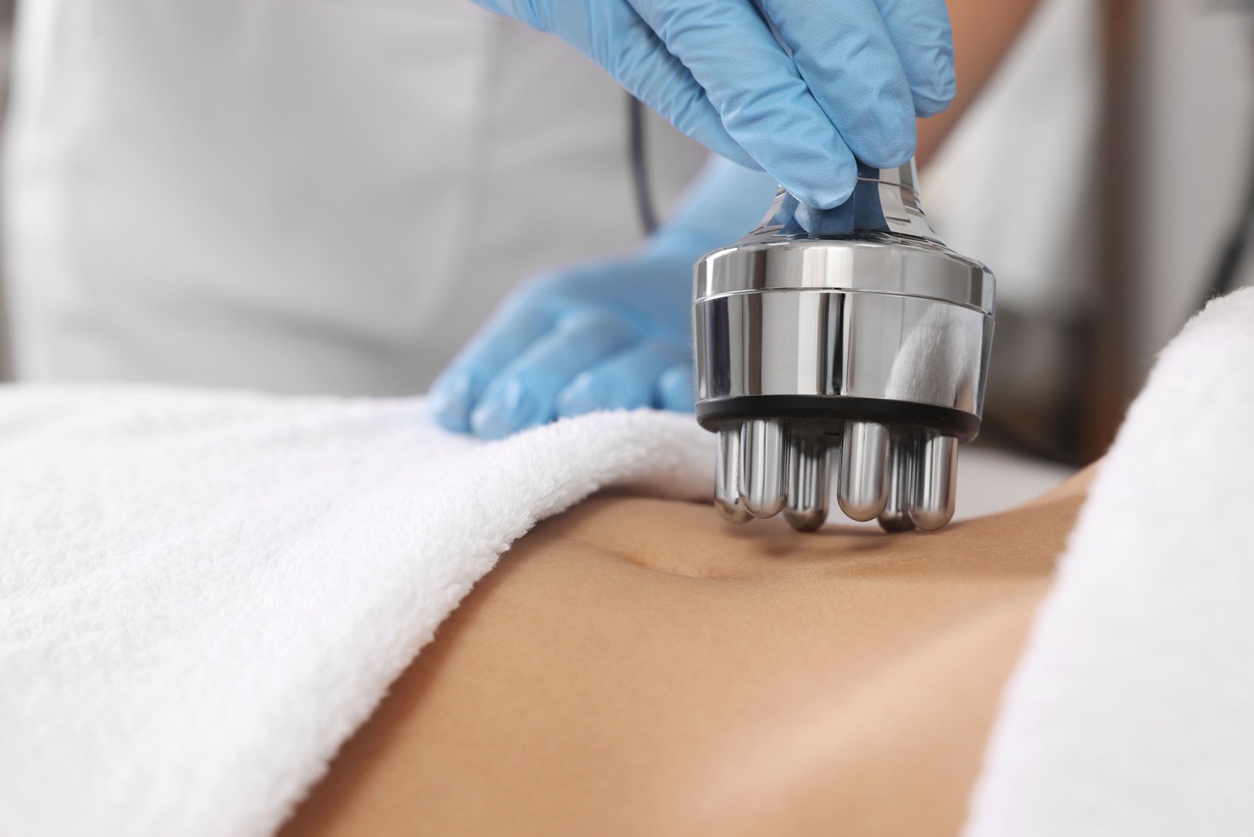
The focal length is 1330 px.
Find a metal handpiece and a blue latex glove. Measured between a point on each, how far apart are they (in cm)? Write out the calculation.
Metal handpiece: at (843, 359), depth ≈ 26.5 cm
Blue latex glove: at (600, 324), depth ≈ 48.2 cm
Offset in the image plane ≈ 5.8 cm
Depth offset = 48.2 − 26.5 = 21.7 cm
Total distance = √(offset in the image plane² + depth offset²) = √(5.8² + 21.7²) = 22.5 cm
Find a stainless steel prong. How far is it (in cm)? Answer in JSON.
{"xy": [863, 469], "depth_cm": 27.0}
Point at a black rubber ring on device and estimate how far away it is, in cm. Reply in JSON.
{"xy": [837, 413], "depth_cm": 26.8}
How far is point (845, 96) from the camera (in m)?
0.304
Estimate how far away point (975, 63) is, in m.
0.509
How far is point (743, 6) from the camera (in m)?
0.313
